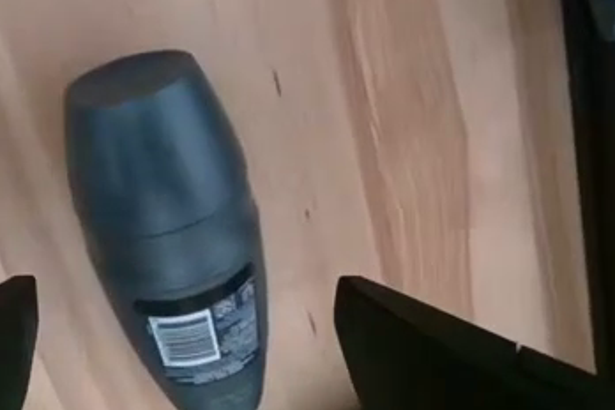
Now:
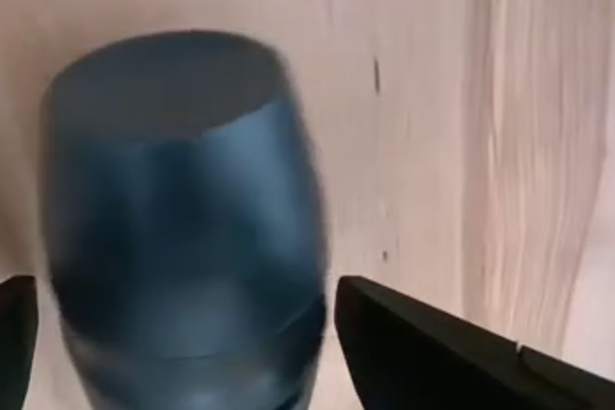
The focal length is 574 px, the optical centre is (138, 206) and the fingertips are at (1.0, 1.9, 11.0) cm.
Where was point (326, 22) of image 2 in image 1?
[234, 49]
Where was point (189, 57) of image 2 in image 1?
[139, 65]
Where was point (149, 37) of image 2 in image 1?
[116, 61]
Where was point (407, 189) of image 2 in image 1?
[314, 164]
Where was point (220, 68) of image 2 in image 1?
[155, 66]
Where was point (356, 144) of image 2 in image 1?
[270, 131]
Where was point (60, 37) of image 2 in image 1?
[61, 71]
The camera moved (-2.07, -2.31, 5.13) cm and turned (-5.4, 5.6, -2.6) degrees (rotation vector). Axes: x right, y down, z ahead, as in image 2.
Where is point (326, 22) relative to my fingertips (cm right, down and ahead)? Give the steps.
Same point in image 1: (234, 49)
Lens distortion: small
Corrected for the turn = (234, 49) rotated by (5.4, -5.6, 2.6) degrees = (187, -5)
Shift in x = 187 - 326 = -139 px
Pixels from centre = 187 - 138 = 49 px
Depth = (focal length · move right - pixels from centre · move ahead) / shift = (574 · (-2.07) - 49 · 5.13) / (-139) = (-1188.18 - 251.37) / (-139) = -1439.55 / (-139) = 10.4 cm
Right of the camera = (x - centre x) · depth / focal length = (326 - 138) · 10.4 / 574 = 3.4 cm
Down from the camera = (y - centre y) · depth / focal length = (22 - 206) · 10.4 / 574 = -3.3 cm
Offset = (right, down, depth) - fingertips = (3.4, -3.3, 10.4) - (1.0, 1.9, 11.0) = (2.4, -5.2, -0.6) cm
Between the fingers? no
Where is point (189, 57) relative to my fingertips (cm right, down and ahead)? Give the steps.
Same point in image 1: (139, 65)
Lens distortion: small
Corrected for the turn = (139, 65) rotated by (5.4, -5.6, 2.6) degrees = (90, 4)
Shift in x = 90 - 189 = -99 px
Pixels from centre = 90 - 138 = -48 px
Depth = (focal length · move right - pixels from centre · move ahead) / shift = (574 · (-2.07) - (-48) · 5.13) / (-99) = (-1188.18 - (-246.24)) / (-99) = -941.94 / (-99) = 9.5 cm
Right of the camera = (x - centre x) · depth / focal length = (189 - 138) · 9.5 / 574 = 0.8 cm
Down from the camera = (y - centre y) · depth / focal length = (57 - 206) · 9.5 / 574 = -2.5 cm
Offset = (right, down, depth) - fingertips = (0.8, -2.5, 9.5) - (1.0, 1.9, 11.0) = (-0.2, -4.4, -1.5) cm
Between the fingers? no
